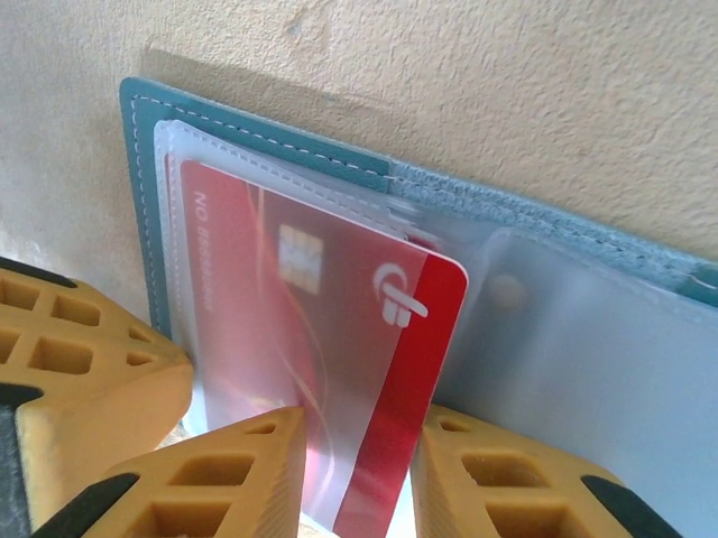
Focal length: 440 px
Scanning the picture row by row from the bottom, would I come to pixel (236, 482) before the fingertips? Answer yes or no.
Yes
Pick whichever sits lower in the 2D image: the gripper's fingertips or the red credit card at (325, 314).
The gripper's fingertips
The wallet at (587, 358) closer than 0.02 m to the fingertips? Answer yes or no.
No
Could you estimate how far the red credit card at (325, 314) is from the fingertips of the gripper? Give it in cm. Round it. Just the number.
3
